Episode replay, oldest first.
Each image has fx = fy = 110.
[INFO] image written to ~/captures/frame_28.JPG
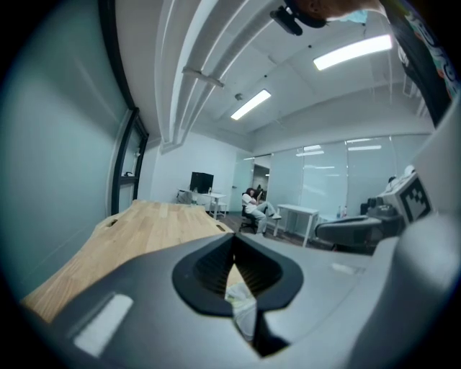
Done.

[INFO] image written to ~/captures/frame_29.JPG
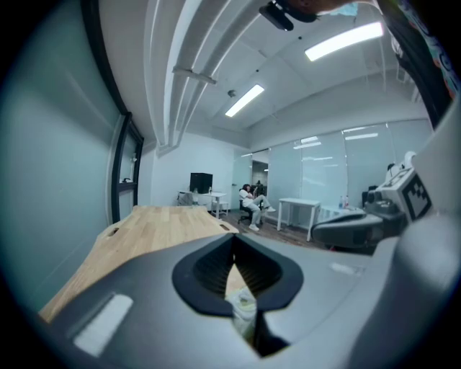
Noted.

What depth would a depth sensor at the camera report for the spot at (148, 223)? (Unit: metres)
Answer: around 0.59 m
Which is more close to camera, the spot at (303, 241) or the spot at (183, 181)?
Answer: the spot at (303, 241)
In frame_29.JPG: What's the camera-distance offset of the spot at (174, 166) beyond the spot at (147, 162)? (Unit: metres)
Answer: around 1.20 m
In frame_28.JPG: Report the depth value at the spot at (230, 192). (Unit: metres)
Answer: around 3.95 m
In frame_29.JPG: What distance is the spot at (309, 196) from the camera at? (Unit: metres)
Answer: around 2.42 m
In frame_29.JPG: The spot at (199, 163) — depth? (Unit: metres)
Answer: around 3.37 m
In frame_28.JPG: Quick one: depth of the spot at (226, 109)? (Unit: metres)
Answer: around 3.08 m
